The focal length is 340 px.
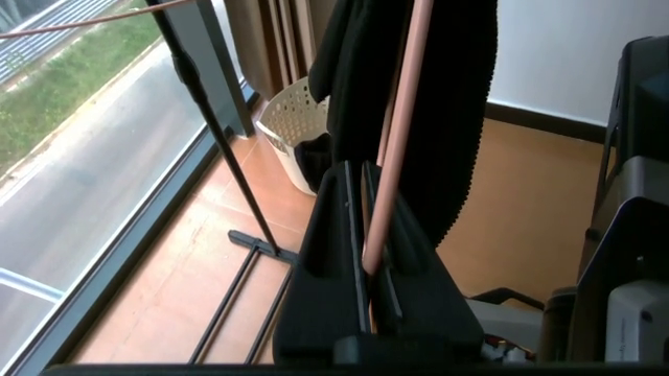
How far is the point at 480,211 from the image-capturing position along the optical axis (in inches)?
50.03

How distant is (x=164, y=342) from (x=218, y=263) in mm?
291

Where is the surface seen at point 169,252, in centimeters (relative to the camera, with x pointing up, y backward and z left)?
(-23.0, -124.9, 59.4)

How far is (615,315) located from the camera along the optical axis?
10.51 inches

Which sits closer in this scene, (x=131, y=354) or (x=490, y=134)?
(x=131, y=354)

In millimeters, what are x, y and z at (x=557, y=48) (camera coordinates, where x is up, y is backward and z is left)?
(516, -1222, -826)

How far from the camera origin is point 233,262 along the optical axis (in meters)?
1.211

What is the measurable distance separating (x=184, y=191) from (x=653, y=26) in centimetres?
168.3

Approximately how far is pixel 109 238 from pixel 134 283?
19.3 cm

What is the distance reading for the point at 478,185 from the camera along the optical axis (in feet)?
4.370

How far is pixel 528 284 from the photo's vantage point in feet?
3.674

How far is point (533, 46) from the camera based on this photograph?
1256 millimetres

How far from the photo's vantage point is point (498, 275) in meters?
1.138

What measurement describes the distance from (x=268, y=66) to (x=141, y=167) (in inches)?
24.50

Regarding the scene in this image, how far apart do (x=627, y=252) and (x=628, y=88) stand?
0.206m

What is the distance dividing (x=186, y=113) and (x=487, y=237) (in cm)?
127.4

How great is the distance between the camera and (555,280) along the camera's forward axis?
112.4 centimetres

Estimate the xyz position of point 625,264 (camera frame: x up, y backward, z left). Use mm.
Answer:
(-68, -304, -267)

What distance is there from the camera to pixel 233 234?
4.129ft
